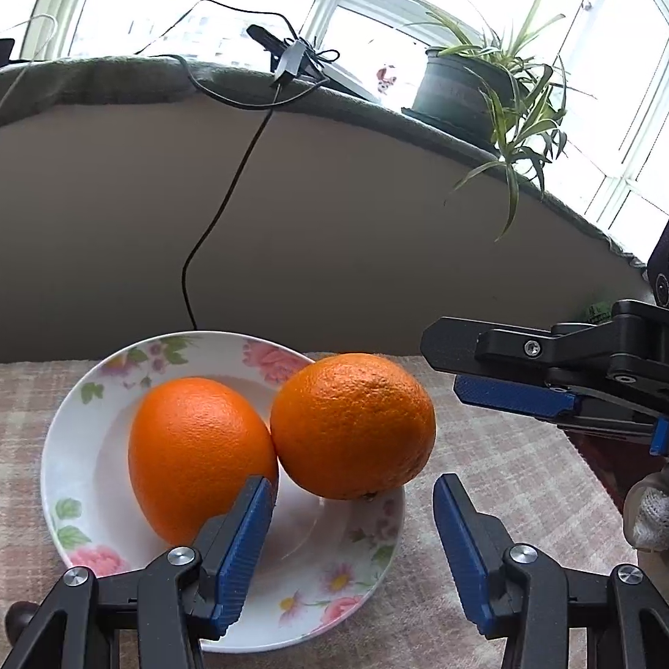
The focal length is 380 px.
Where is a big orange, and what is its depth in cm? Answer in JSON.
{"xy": [353, 424], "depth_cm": 13.5}
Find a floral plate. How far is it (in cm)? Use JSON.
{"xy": [326, 557], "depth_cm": 16.2}
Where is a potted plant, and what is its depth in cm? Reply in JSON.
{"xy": [492, 79], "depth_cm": 30.9}
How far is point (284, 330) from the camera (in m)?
0.425
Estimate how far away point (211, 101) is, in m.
0.222
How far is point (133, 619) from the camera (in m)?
0.061
